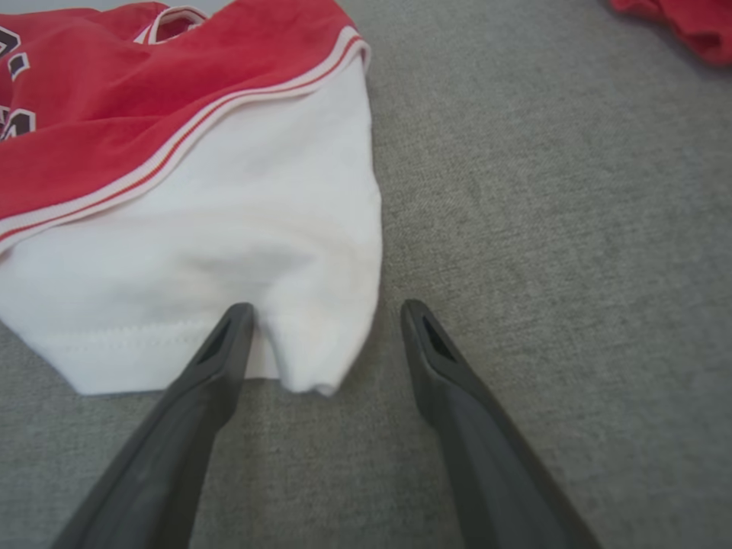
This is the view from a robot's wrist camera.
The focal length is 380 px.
1. how far is it the spot at pixel <252, 378> to the spot at pixel <266, 315>
Give it in m.
about 0.017 m
2. depth of the spot at pixel <601, 341>
Give it in m.
about 0.084 m
3. How far from the spot at pixel <601, 341> is the spot at pixel <397, 20>? Give it in m.
about 0.171 m
4. need distance the spot at pixel <669, 130> to the spot at pixel <707, 349>
Give it in m.
about 0.068 m
5. What's the range from the camera to the spot at pixel <397, 20>? Give it in m.
about 0.184 m
6. quick q: the spot at pixel <266, 315> farther from cam than the spot at pixel <313, 472>? (yes/no)
yes
